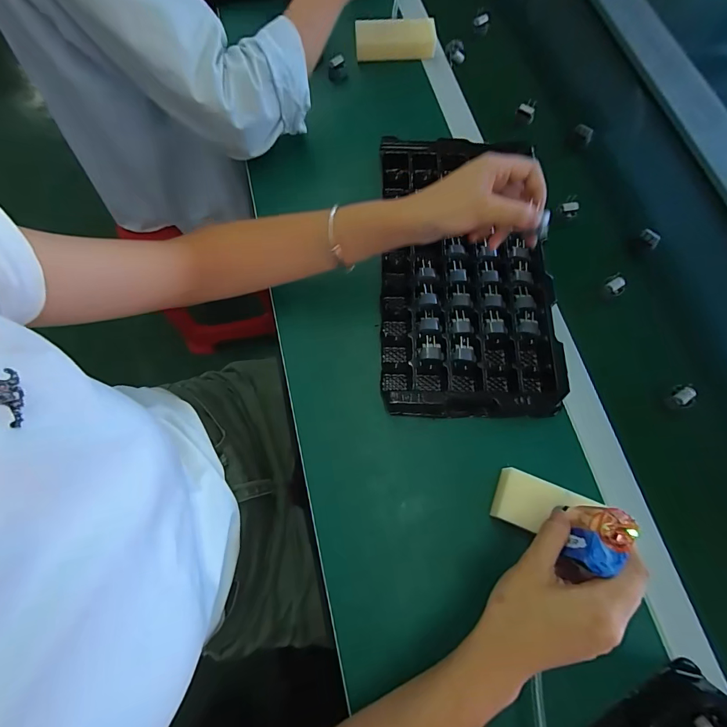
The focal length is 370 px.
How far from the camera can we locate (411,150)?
1.620ft

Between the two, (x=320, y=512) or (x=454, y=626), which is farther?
(x=320, y=512)

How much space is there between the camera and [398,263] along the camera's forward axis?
17.98 inches

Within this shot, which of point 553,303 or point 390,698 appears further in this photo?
point 553,303

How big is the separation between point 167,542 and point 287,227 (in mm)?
283

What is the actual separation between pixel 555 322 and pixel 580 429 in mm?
121

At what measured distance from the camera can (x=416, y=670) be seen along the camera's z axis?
0.32 metres

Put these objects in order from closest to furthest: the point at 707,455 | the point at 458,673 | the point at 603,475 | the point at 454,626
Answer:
the point at 458,673
the point at 454,626
the point at 603,475
the point at 707,455

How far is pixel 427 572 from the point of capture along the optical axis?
0.36m

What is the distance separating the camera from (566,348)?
410 millimetres

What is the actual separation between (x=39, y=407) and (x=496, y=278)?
0.43m

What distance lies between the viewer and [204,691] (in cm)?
80.0

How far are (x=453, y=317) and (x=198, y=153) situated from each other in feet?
1.53

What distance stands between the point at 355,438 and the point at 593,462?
0.24 m

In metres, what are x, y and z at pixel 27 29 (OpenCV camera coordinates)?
(-0.391, -0.388, 0.436)

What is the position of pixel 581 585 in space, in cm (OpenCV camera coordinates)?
(16.4, 16.7, 28.1)

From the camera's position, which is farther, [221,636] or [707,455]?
[707,455]

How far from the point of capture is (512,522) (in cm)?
35.6

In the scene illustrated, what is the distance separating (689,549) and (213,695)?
1.00m

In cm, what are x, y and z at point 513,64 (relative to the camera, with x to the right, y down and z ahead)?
(26.4, -52.6, 66.0)

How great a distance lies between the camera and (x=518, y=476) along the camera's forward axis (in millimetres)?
370

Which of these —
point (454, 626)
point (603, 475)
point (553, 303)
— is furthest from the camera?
point (553, 303)

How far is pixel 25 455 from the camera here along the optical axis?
18.8 cm
